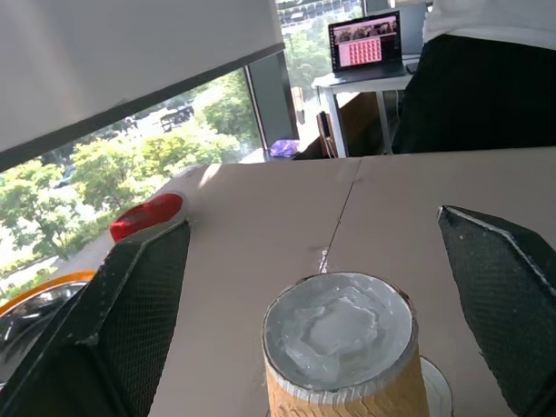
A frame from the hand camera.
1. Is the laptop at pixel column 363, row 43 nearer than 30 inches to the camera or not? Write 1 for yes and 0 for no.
0
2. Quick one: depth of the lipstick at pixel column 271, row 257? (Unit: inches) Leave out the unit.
Not found
